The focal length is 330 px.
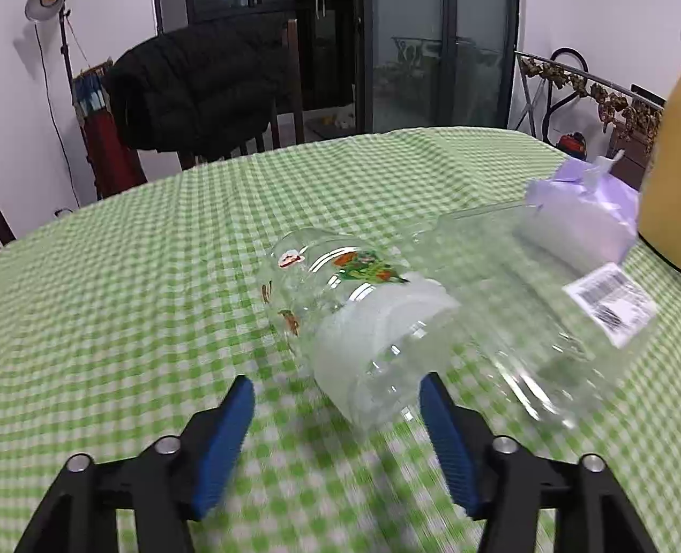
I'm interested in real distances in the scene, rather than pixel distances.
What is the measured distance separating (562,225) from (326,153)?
0.307m

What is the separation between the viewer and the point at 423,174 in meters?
0.369

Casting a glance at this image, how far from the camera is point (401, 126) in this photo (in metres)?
2.003

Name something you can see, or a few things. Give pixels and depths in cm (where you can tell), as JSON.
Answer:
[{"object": "clear square tub", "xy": [553, 324]}, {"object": "clear plastic bottle", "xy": [360, 312]}, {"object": "green checked table", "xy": [124, 258], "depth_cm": 26.3}, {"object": "black jacket", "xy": [199, 88], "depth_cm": 64.6}]

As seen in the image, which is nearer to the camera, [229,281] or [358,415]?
[358,415]

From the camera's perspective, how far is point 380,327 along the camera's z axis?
119 millimetres

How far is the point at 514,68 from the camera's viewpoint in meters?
1.826

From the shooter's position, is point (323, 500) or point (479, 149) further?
point (479, 149)

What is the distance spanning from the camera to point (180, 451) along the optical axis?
0.067m

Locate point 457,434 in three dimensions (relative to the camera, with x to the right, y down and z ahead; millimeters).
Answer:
(32, 43, 79)

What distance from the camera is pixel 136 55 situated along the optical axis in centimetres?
56.3

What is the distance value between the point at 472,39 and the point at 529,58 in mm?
418

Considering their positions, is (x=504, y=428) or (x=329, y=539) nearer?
(x=329, y=539)

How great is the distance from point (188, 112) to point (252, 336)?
2.299 ft

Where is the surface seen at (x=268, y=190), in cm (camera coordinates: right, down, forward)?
(-7.8, -9.4, 34.5)

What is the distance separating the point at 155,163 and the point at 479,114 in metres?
2.173

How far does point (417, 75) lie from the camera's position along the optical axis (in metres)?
1.770

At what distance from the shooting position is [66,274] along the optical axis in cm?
25.1
